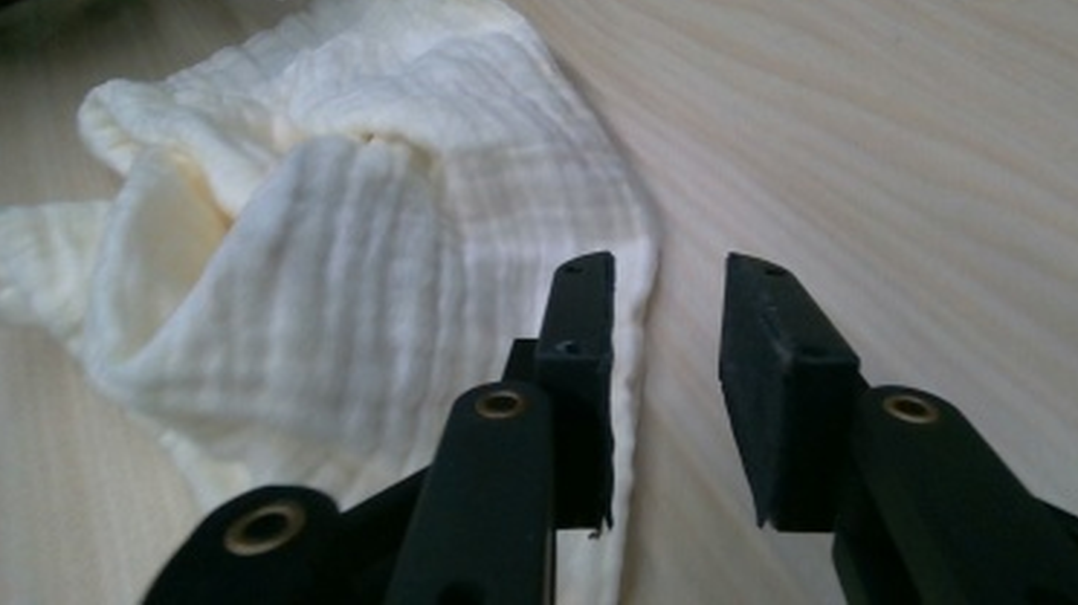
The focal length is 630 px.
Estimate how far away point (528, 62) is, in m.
0.18
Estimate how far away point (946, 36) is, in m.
0.19
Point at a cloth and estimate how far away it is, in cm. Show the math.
Pixel: (372, 166)
Opposite edges: (207, 504), (578, 101)
Size in pixels = √((578 − 207)² + (504 − 101)²) = 548 px
Actual size ≈ 13.4 cm
Depth = focal length × actual size / size in pixels = 630 × 13.4 / 548 = 15.4 cm
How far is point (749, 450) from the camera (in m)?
0.09
